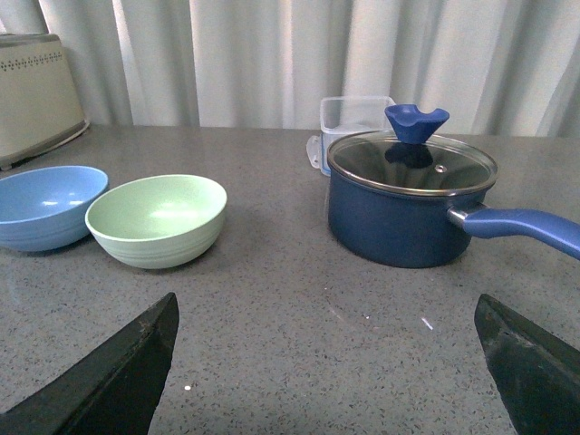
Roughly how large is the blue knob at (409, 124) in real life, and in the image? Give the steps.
Physical size ≈ 4.9 cm
Opposite edges: (391, 124), (442, 124)
Size in the image = 442 - 391 = 51 px
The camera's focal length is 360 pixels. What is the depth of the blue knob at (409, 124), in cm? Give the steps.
Distance from the camera = focal length · physical size / size in the image = 360 · 4.9 / 51 = 34.6 cm
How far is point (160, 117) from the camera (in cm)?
79.1
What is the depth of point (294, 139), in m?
0.716
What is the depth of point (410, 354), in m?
0.274
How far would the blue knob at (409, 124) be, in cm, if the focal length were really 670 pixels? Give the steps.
Distance from the camera = focal length · physical size / size in the image = 670 · 4.9 / 51 = 64.4 cm
